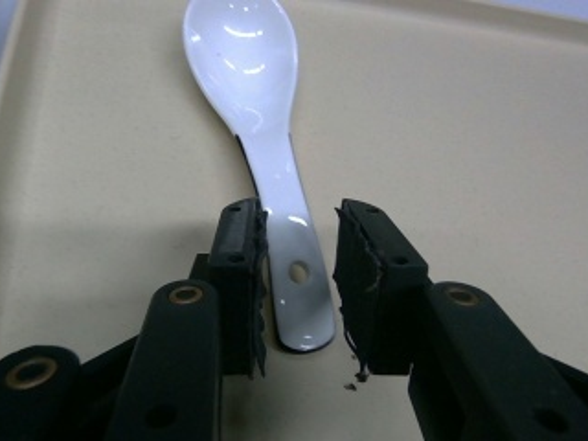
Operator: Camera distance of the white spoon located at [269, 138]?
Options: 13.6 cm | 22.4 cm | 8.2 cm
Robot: 13.6 cm
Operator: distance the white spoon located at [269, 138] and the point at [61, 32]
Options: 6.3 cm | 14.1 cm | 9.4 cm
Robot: 9.4 cm
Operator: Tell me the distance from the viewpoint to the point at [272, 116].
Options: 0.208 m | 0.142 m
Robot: 0.142 m
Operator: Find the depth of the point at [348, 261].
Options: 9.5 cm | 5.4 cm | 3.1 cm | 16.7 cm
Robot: 9.5 cm
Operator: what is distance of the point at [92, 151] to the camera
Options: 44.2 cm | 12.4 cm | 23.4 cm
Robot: 12.4 cm
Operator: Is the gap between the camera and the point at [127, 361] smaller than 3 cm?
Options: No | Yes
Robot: No
